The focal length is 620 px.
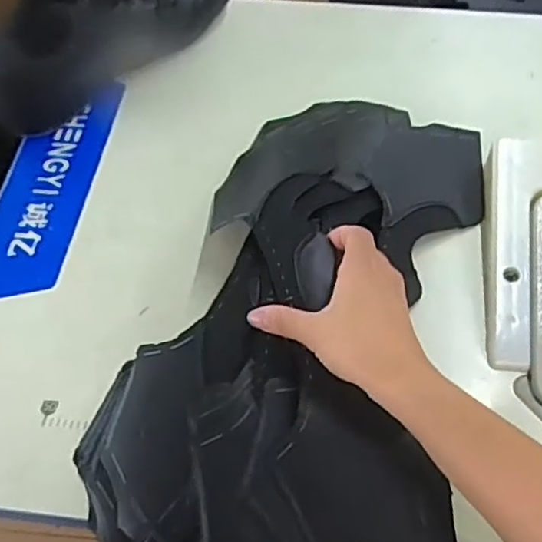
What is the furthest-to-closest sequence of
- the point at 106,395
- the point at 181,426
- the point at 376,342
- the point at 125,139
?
1. the point at 125,139
2. the point at 106,395
3. the point at 181,426
4. the point at 376,342

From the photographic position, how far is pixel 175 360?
0.412m

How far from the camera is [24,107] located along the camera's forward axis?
590 mm

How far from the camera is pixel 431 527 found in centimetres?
36.5

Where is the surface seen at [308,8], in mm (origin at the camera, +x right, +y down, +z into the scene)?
(40, -257, 662)

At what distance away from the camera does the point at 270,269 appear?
0.414 m

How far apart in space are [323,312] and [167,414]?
12.4cm

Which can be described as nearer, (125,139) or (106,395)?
(106,395)

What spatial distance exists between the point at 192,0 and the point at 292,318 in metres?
0.379

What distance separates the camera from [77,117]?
0.605m

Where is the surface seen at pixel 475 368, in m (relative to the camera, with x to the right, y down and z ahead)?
(0.148, 0.072, 0.431)

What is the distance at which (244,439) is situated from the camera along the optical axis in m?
0.377

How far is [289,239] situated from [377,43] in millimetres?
295

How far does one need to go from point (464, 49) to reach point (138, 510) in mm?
502

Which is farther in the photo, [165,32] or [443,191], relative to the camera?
[165,32]

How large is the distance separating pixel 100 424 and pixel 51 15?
0.349 metres

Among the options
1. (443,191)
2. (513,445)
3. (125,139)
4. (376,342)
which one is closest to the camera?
(513,445)

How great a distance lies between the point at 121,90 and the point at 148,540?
16.78 inches

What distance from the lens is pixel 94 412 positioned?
0.432 m

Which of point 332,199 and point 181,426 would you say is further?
point 332,199

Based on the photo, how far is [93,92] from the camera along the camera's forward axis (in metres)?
0.615

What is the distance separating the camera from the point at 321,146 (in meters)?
0.514

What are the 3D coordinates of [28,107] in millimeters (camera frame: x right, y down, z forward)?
(-214, -140, 592)
